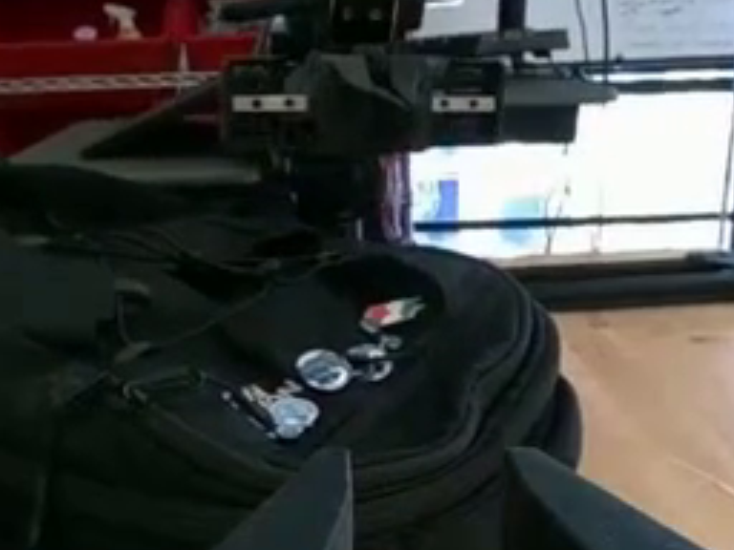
Q: What's the distance between the point at (609, 422) and the point at (523, 87), in centimetres?
A: approximately 67.0 centimeters
Q: What's the distance between the point at (213, 542) and the point at (652, 64), in centimetres?
A: approximately 289.9 centimeters
Q: What's the distance between the point at (497, 502) and the point at (339, 190), in centimetres?
A: approximately 39.2 centimeters
